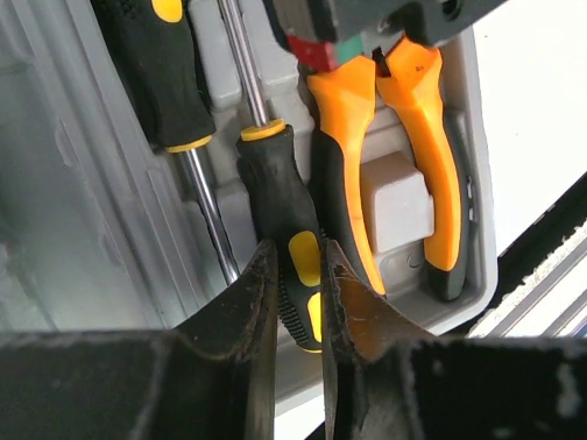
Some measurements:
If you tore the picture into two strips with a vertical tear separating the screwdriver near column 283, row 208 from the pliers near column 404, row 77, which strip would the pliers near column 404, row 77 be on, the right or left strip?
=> right
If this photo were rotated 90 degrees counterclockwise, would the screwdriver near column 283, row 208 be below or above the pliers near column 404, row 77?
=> below
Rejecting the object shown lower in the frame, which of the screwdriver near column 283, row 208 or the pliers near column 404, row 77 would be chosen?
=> the pliers
